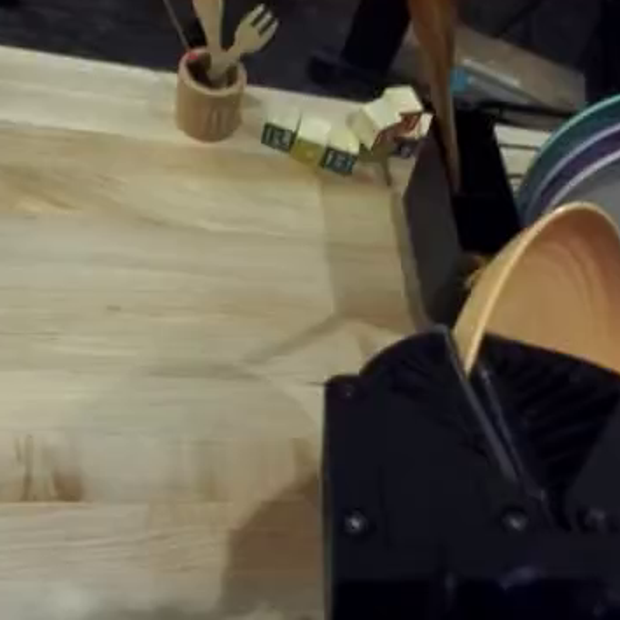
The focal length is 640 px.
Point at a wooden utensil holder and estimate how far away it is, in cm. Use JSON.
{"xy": [209, 104], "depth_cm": 56.4}
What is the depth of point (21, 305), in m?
0.481
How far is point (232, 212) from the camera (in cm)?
57.2
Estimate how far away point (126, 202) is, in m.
0.549
